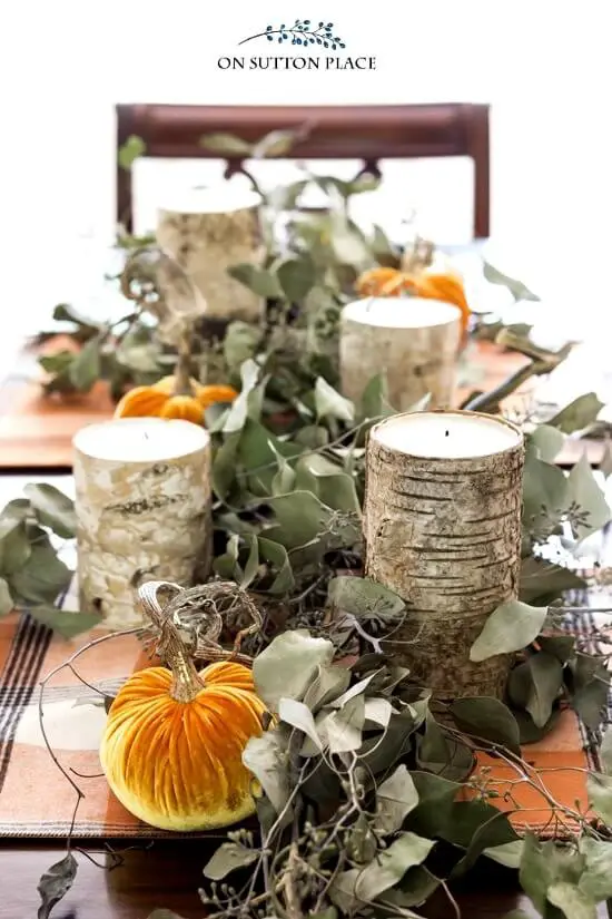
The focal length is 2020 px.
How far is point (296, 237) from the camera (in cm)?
197.4
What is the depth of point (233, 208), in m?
1.759
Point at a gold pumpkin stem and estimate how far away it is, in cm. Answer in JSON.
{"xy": [171, 643], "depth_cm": 109.1}
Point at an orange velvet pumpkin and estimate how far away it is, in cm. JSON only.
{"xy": [183, 745], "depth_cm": 108.4}
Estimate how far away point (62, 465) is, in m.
1.596
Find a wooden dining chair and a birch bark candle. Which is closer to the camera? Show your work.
Wooden dining chair: at (316, 139), depth ≈ 248.2 cm
Birch bark candle: at (446, 538), depth ≈ 113.4 cm
Compare the depths: 113.4 < 248.2
Closer to the camera: birch bark candle
